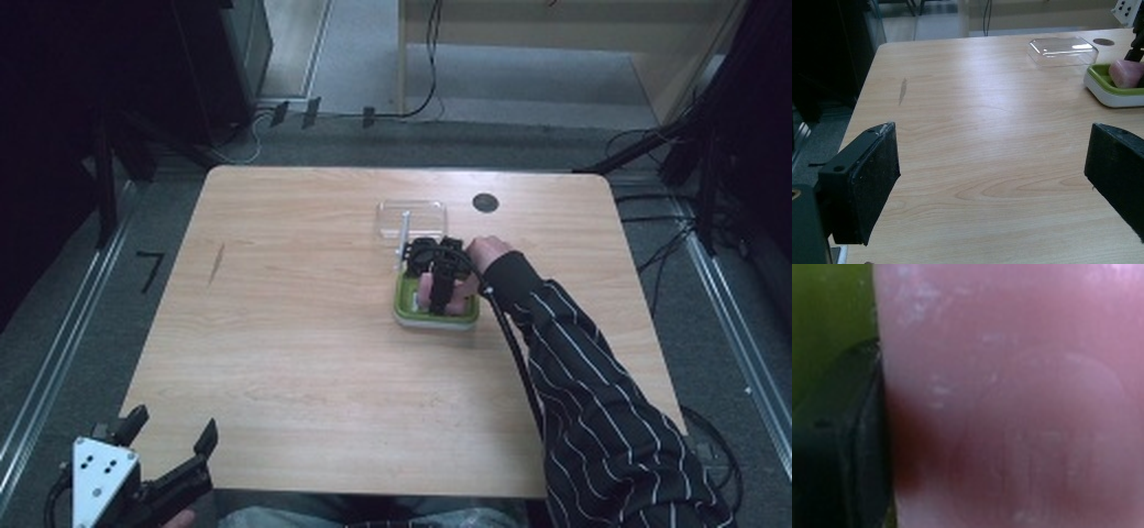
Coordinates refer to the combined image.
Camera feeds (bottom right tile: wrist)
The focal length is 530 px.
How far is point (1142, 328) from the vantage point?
63mm

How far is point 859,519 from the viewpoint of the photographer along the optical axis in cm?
7.3

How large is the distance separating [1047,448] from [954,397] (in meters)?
0.014

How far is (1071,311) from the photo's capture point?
6.4 cm

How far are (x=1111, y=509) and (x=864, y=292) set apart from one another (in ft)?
0.190

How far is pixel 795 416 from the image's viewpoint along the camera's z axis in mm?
71

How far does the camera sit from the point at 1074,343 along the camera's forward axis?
6.5cm

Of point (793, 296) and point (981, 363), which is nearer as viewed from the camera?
point (981, 363)

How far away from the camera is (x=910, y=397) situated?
73 mm

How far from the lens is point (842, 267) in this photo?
10.1 centimetres

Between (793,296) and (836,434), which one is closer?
(836,434)

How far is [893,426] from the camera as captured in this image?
0.078 metres

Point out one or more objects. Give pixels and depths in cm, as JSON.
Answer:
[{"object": "pink soap bar", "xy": [1057, 406], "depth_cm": 6.9}]

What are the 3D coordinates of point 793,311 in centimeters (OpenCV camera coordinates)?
(-2.9, -1.4, 9.1)

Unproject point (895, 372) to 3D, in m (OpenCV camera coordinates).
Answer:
(-0.010, -0.003, 0.073)
